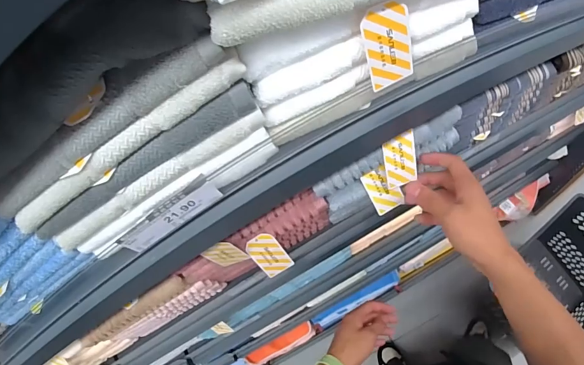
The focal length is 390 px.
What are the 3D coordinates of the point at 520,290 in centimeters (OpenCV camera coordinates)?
(22.6, 10.6, 33.3)

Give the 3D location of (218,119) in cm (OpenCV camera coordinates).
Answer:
(-5.4, -4.6, 27.9)

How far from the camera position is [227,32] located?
20.9 cm

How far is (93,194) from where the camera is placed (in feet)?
0.906

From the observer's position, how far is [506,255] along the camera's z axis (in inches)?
13.72

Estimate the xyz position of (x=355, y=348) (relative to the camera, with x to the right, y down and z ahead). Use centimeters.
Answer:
(8.0, 22.3, 49.0)

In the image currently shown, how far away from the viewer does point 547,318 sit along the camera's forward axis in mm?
308

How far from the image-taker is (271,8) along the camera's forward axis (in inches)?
8.23

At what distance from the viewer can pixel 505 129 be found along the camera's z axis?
553mm

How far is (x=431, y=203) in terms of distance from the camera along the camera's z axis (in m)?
0.389

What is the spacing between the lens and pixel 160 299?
1.565ft

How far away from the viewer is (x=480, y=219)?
36.5 centimetres
